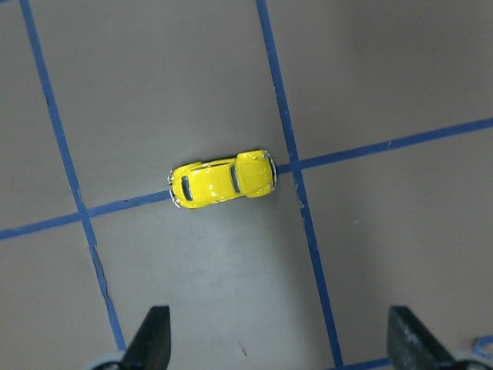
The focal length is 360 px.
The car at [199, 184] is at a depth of 339 mm.
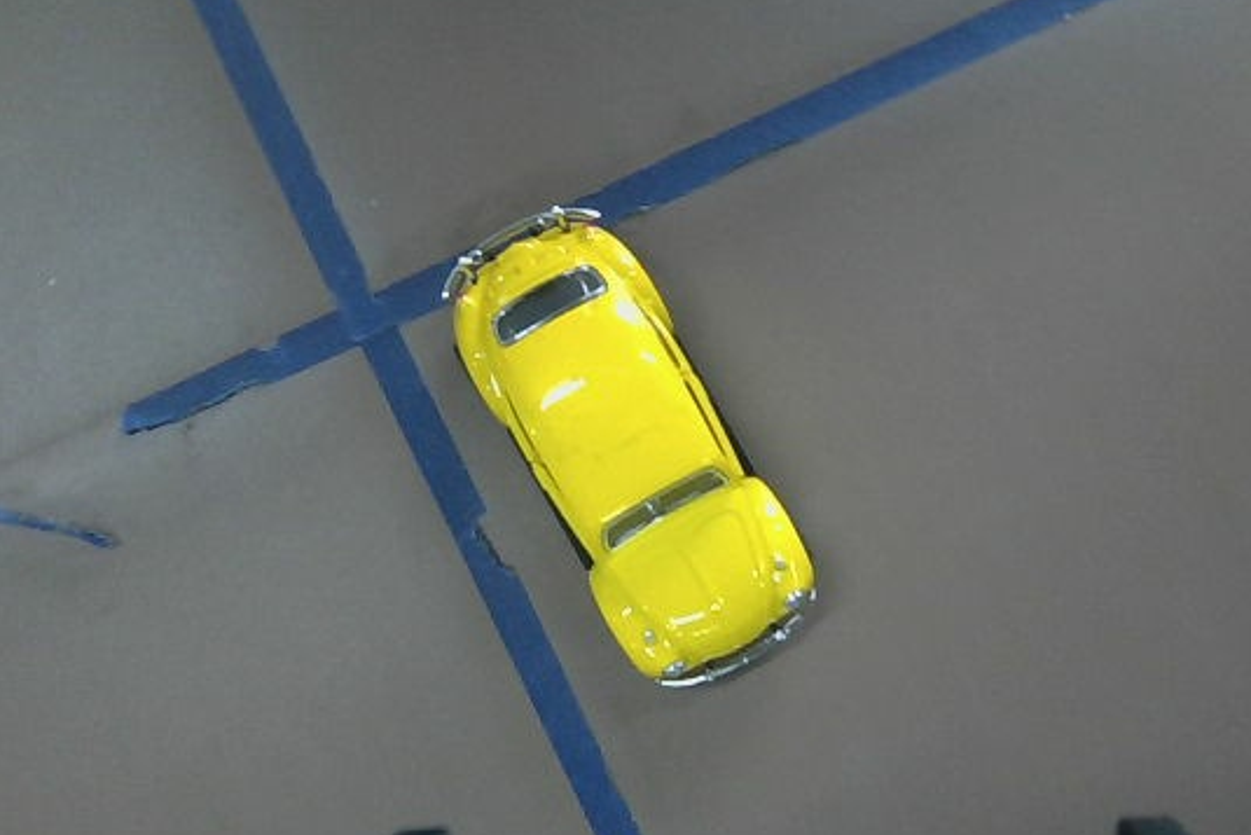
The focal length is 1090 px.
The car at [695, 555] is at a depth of 239 mm.
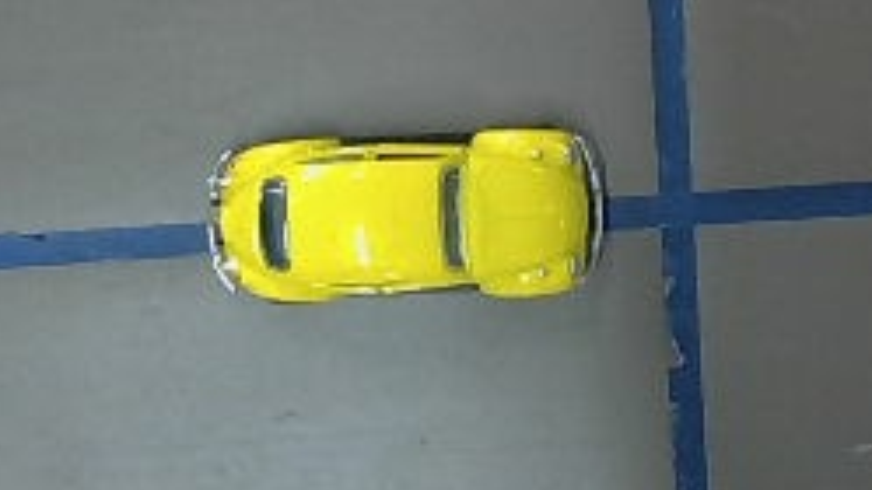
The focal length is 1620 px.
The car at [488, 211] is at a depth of 448 mm.
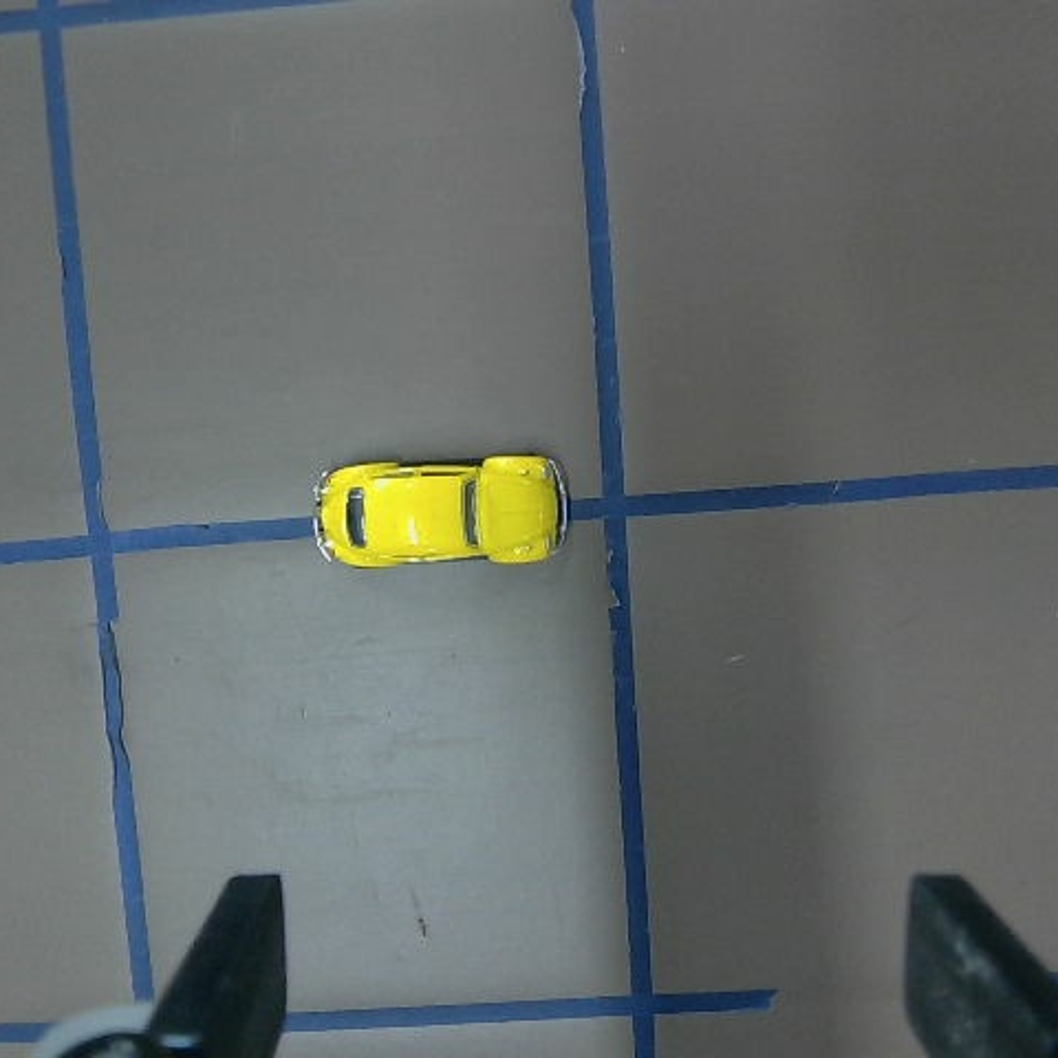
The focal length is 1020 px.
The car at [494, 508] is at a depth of 441 mm.
